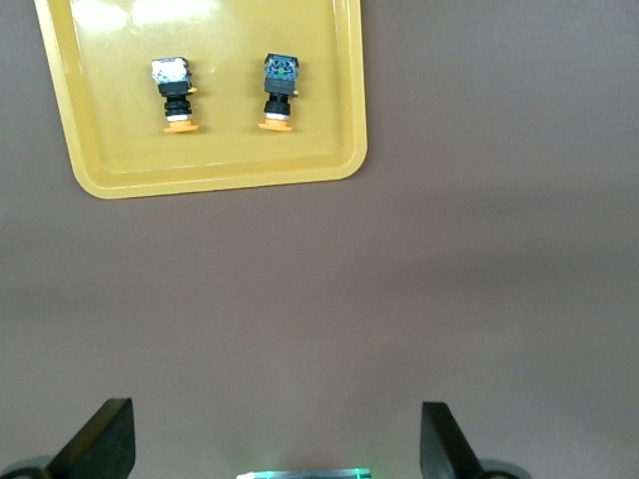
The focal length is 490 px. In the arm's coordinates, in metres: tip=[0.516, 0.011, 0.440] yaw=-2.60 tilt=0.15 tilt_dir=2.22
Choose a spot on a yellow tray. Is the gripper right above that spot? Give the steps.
Yellow tray: at (217, 177)
Going straight down, the gripper lands at: (295, 186)
Offset right in the picture ≈ -0.088 m
Offset up in the picture ≈ 0.016 m
Picture right, in the arm's axes = (cos(yaw), sin(yaw)) = (cos(-2.60), sin(-2.60)) = (-0.857, -0.516)
Picture up, in the arm's axes = (-sin(yaw), cos(yaw)) = (0.516, -0.857)
Move = offset right × picture right + offset up × picture up = -0.088 × (-0.857, -0.516) + 0.016 × (0.516, -0.857) = (0.084, 0.032) m
Goal = tip + move = (0.516, 0.011) + (0.084, 0.032) = (0.600, 0.043) m
Length of the move = √(0.084² + 0.032²) = 0.090 m
Lined up (within 0.02 m)? 0.090 ≥ 0.02, so no
